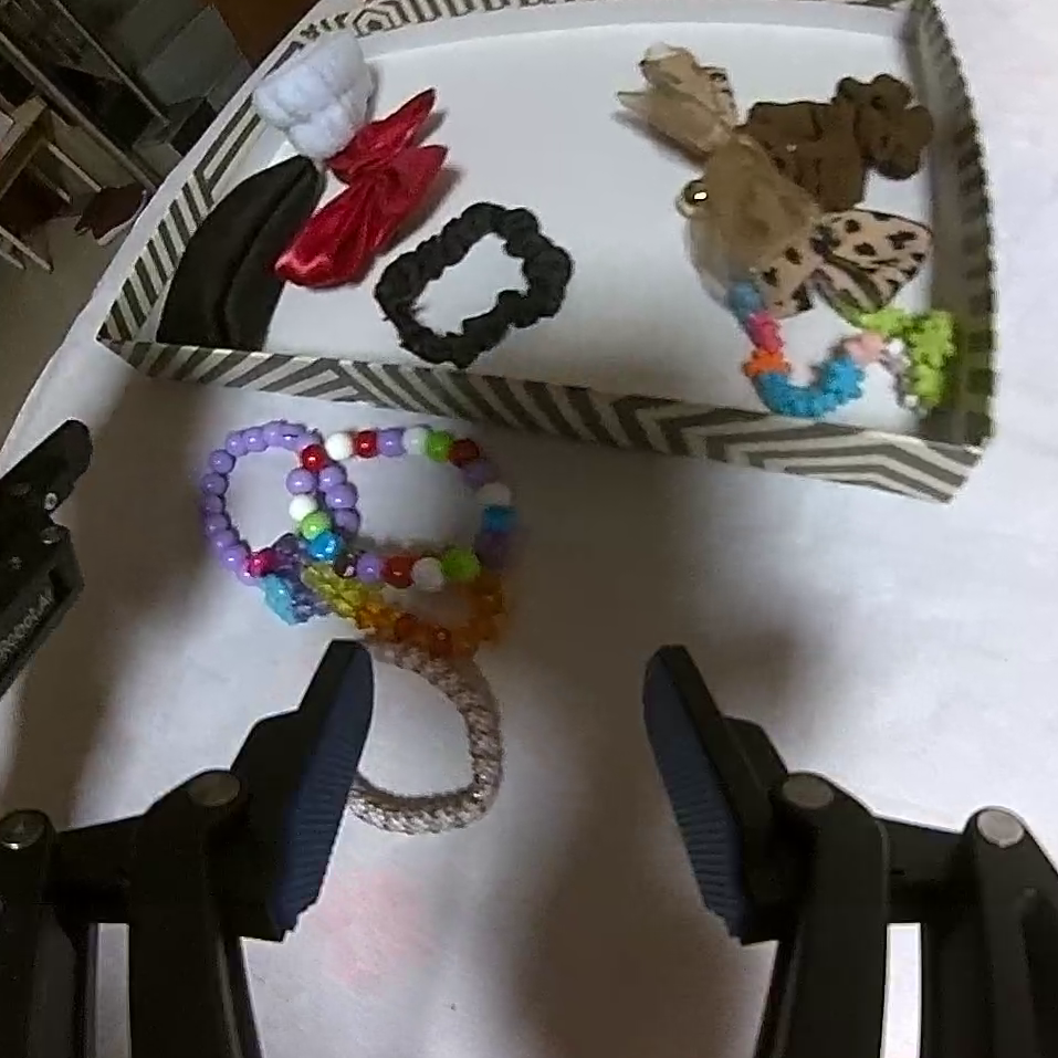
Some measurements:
> Counting the black scrunchie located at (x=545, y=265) and the red bow, how many lie further left in the image than the red bow: one or none?
none
> If a vertical crop line were drawn between the red bow and the black scrunchie, which side, left or right, should you keep to retain the red bow?
left
